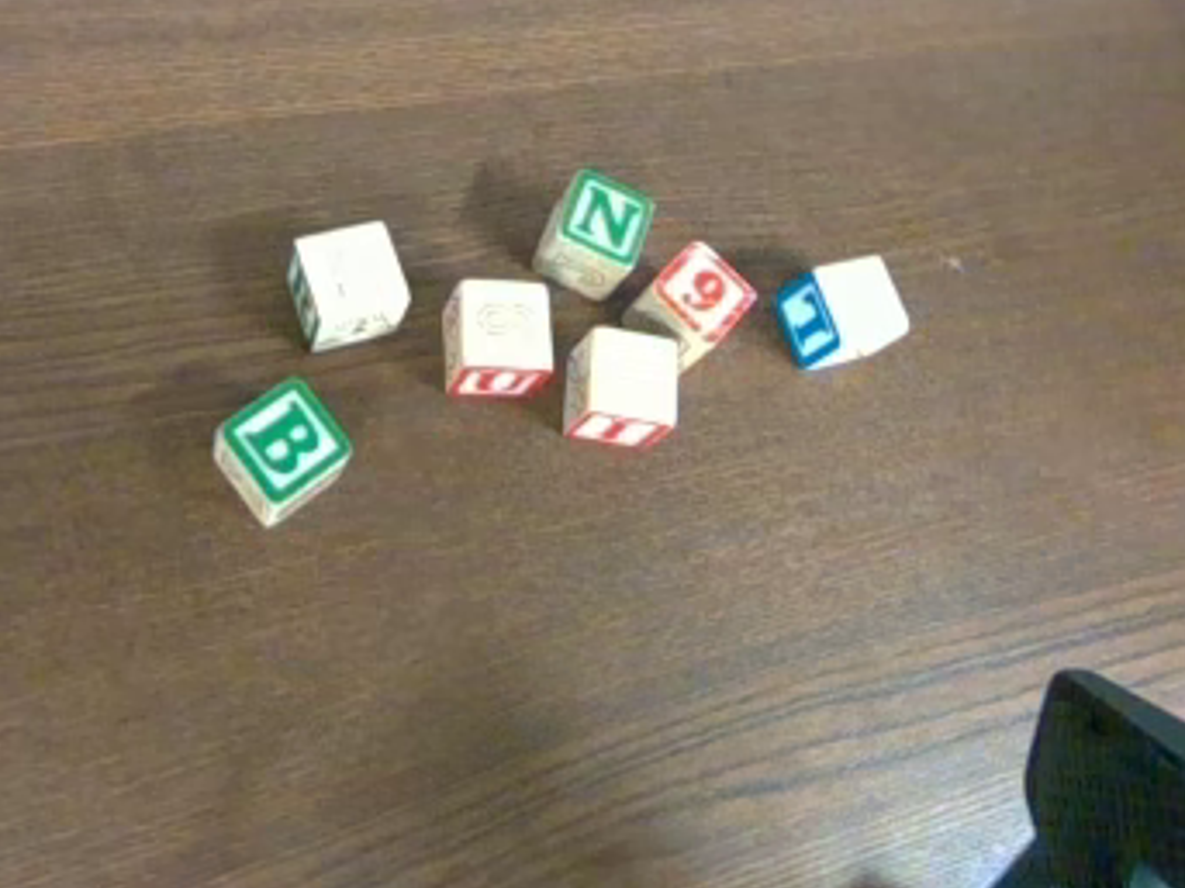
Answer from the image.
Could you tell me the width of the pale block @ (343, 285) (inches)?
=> about 1.4 inches
